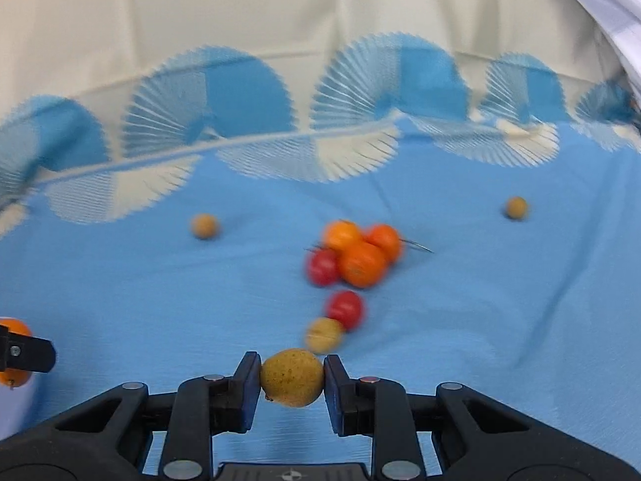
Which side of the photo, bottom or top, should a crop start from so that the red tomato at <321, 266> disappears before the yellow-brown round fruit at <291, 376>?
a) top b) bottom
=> a
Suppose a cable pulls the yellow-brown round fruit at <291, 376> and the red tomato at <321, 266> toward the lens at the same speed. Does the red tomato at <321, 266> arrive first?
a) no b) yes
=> a
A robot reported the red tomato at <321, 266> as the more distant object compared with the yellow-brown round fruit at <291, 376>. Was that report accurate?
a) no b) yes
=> b
